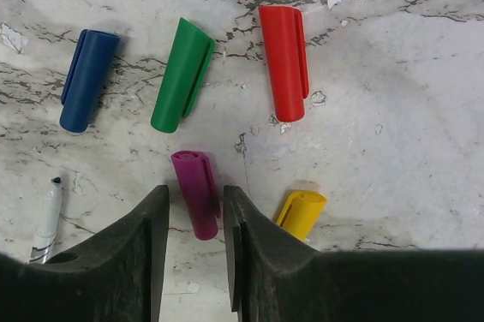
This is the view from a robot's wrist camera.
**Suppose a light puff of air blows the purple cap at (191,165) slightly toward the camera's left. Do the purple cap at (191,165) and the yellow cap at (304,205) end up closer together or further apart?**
further apart

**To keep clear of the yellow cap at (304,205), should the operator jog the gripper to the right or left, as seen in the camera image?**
left

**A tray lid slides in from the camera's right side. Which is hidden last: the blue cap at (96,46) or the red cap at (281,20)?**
the blue cap

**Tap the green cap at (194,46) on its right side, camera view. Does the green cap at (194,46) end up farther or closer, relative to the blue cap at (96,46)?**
closer

